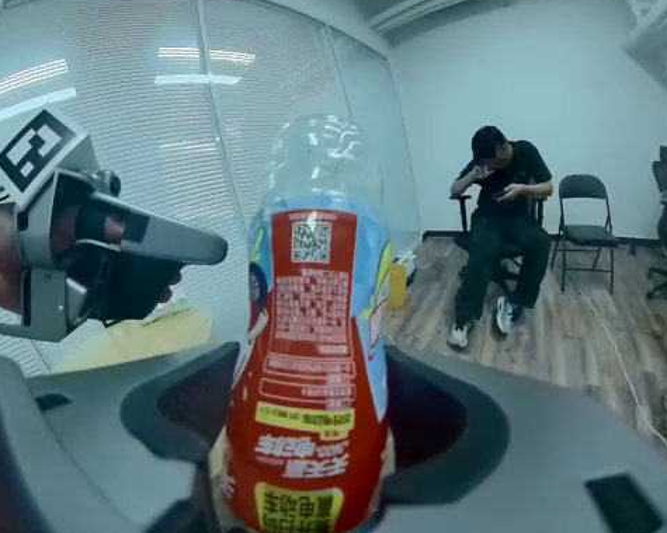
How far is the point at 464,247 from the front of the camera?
1337 millimetres

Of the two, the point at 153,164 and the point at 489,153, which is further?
the point at 489,153

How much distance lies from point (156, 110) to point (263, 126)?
537 millimetres

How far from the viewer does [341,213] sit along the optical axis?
0.079m

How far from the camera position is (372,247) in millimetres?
83

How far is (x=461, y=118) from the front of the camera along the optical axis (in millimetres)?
1834

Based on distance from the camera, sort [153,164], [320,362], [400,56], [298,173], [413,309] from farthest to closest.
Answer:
1. [400,56]
2. [413,309]
3. [153,164]
4. [298,173]
5. [320,362]

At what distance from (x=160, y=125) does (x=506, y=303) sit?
2033mm

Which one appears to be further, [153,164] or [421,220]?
[421,220]

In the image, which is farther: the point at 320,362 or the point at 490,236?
the point at 490,236

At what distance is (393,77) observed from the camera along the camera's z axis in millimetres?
1965

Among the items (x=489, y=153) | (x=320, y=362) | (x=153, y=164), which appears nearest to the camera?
(x=320, y=362)

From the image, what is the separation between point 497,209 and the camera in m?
1.142

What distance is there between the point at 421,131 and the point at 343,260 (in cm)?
278.7

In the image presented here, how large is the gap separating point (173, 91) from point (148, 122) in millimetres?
194

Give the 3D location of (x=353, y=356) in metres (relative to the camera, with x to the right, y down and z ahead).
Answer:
(0.007, 0.030, 0.069)

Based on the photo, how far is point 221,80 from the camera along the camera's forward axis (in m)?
0.729

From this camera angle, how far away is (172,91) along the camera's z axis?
1.946 feet

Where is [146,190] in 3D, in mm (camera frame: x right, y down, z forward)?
(-744, -296, 628)

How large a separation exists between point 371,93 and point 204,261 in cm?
228.0

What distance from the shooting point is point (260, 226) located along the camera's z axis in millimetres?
83

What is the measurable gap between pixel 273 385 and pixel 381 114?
2353 millimetres

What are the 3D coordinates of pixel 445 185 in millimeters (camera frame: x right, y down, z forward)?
(1334, -918, 2260)
